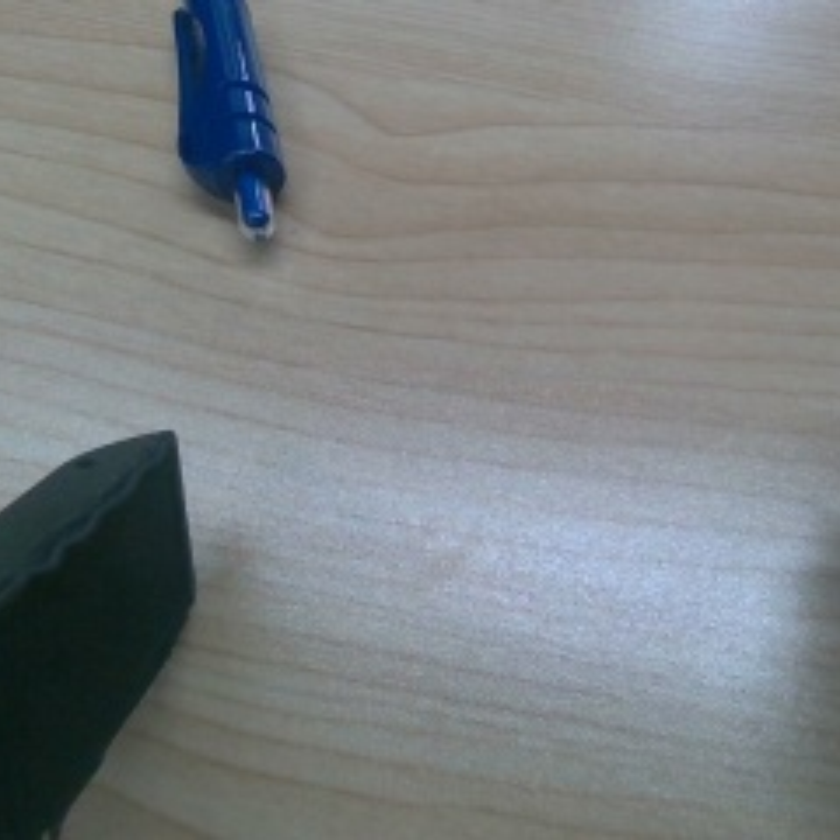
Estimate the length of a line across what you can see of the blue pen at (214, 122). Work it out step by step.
Physical span ≈ 1.5 cm
Edge pixels: (181, 130), (270, 110)
Apparent span = sqrt((270 - 181)^2 + (130 - 110)^2) = 91 px
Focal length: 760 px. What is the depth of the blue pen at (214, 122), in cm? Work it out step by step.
Depth = focal length * physical span / apparent span = 760 * 1.5 / 91 = 12.5 cm
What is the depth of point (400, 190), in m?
0.129
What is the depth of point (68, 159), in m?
0.133
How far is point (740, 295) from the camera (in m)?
0.120
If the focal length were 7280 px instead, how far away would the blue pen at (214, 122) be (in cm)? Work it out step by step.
Depth = focal length * physical span / apparent span = 7280 * 1.5 / 91 = 120.0 cm
